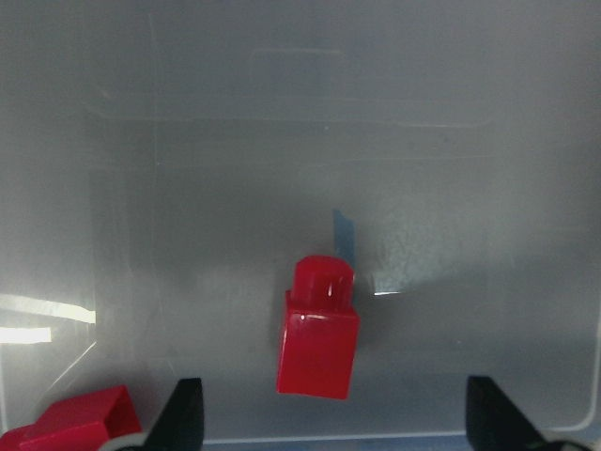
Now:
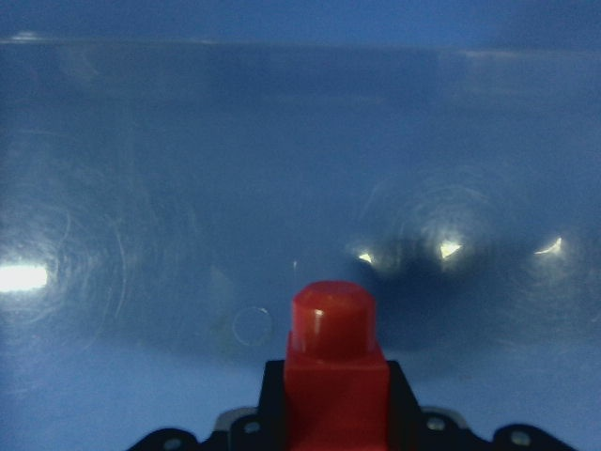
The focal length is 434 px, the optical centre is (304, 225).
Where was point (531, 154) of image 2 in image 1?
out of view
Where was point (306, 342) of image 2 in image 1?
moved
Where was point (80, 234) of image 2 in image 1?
out of view
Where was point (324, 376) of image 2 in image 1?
moved
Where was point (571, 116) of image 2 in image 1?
out of view
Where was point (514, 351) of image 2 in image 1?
out of view
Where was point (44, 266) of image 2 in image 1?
out of view
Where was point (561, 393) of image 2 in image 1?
out of view
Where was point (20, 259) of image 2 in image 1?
out of view
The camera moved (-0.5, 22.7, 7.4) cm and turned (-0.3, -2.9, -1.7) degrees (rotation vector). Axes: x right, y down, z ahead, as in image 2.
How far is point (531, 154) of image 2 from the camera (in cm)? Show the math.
In image 1: out of view, so can't triangulate
Depth ~ 16.5 cm
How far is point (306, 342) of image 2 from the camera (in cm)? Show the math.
In image 1: it moved, so can't triangulate
Depth ~ 13.7 cm
